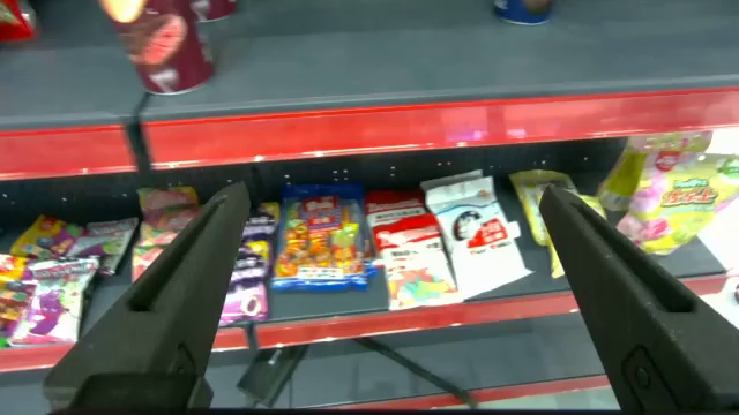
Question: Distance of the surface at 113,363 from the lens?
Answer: 67 mm.

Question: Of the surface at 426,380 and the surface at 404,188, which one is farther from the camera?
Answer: The surface at 426,380.

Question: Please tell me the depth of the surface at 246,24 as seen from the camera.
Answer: 436 mm.

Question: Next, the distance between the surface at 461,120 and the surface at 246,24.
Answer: 282 mm.

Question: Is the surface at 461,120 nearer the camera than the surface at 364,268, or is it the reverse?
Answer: The surface at 461,120.

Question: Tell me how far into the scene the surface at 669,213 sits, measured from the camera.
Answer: 663 mm.

